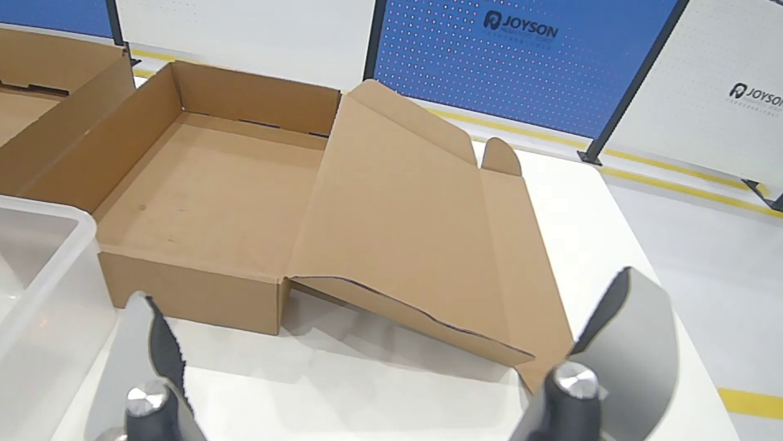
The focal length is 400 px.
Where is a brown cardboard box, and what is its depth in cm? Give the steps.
Position in the image: (213, 183)
Opposite edges: (61, 155), (545, 254)
Size in pixels = sqrt((545 - 61)**2 + (254 - 155)**2) = 494 px
Real size ~ 48.0 cm
Distance = focal length * real size / size in pixels = 400 * 48.0 / 494 = 38.9 cm
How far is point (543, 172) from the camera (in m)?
0.562
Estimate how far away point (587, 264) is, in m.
0.442
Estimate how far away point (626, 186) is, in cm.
217.8
